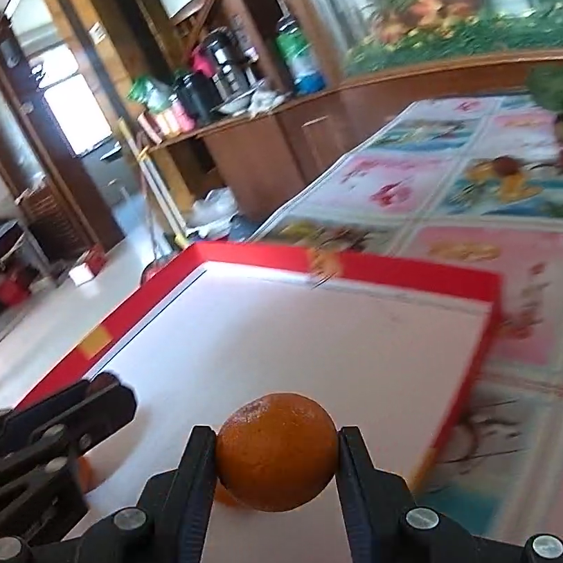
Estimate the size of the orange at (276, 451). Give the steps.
Physical size ≈ 3.2 cm
Endpoints: (215, 451), (338, 453)
Size in pixels = √((338 − 215)² + (453 − 451)²) = 123 px
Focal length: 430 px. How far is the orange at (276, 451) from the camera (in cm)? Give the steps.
Distance = focal length × physical size / size in pixels = 430 × 3.2 / 123 = 11.2 cm
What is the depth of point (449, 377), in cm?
19.7
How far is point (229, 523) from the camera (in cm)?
17.7
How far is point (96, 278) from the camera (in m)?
3.06
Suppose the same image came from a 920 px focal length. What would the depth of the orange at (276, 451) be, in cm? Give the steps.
Distance = focal length × physical size / size in pixels = 920 × 3.2 / 123 = 23.9 cm
